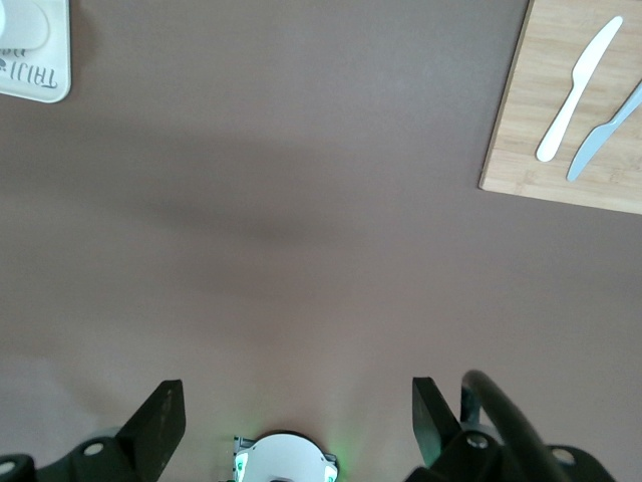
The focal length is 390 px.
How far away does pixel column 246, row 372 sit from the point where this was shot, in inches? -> It's about 25.7 in away.
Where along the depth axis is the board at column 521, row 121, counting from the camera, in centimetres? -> About 48.9 cm.
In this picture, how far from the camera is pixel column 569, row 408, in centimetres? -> I'd say 64.3 cm.
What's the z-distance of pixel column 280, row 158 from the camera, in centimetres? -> Estimated at 53.3 cm.
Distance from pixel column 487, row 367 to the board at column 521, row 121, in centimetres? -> It's about 38.1 cm.
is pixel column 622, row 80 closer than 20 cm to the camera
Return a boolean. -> false
